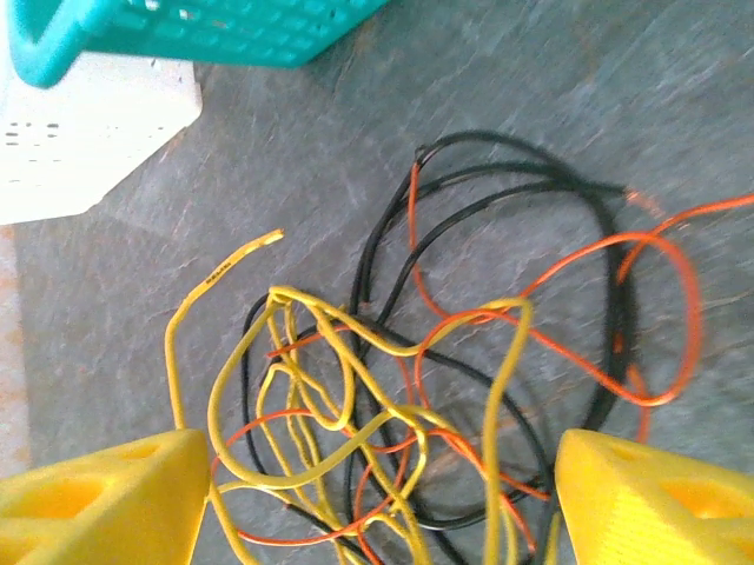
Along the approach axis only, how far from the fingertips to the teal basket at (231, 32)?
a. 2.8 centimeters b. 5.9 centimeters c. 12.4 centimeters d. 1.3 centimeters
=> c. 12.4 centimeters
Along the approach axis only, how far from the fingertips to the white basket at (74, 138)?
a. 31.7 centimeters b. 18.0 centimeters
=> b. 18.0 centimeters
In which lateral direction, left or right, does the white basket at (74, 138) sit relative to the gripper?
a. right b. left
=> b. left
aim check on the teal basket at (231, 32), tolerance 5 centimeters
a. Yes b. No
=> b. No
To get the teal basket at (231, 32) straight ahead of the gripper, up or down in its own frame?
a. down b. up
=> b. up
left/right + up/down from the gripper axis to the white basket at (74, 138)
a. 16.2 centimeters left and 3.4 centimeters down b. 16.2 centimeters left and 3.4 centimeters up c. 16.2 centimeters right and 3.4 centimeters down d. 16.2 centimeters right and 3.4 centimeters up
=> b. 16.2 centimeters left and 3.4 centimeters up
